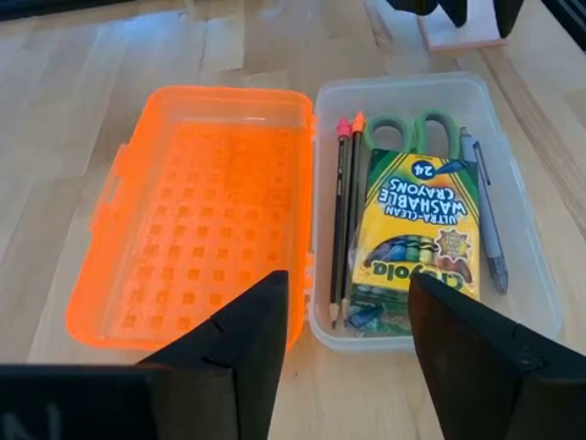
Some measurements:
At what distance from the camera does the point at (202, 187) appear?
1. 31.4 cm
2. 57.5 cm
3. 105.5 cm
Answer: 1
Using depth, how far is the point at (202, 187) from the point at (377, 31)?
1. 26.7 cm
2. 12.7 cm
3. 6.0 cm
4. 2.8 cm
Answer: 1
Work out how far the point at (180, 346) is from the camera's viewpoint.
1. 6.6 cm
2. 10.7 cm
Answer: 1
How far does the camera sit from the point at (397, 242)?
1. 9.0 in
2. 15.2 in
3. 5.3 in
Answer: 1
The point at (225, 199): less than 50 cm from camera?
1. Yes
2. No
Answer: 1
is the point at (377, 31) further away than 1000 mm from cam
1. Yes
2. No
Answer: 2
